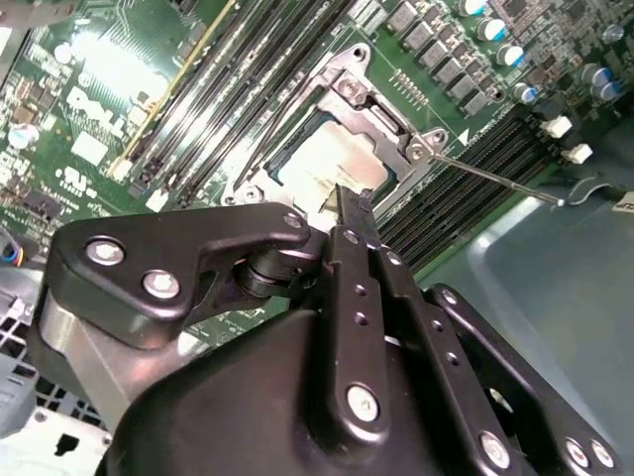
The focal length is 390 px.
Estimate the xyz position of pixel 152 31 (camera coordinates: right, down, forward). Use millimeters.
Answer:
(-68, -85, 161)

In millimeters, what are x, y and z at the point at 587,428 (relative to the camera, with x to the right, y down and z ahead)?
(62, 44, 88)

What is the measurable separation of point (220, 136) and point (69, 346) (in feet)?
0.43

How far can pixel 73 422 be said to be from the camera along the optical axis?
0.18 metres

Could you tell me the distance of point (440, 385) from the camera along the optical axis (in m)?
0.08

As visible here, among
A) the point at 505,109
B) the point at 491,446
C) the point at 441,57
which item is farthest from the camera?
the point at 505,109

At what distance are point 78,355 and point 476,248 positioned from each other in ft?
0.67

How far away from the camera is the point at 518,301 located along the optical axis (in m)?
0.18

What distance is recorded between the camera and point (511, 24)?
0.17 m

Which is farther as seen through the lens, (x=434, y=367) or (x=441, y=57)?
(x=441, y=57)

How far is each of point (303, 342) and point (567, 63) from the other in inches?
7.16

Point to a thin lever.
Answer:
(495, 178)

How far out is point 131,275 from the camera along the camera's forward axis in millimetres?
68

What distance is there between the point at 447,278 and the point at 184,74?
172mm

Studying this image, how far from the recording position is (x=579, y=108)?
188 mm

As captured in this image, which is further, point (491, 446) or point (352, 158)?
point (352, 158)

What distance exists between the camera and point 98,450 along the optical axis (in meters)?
0.18

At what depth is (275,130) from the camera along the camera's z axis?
0.602 ft
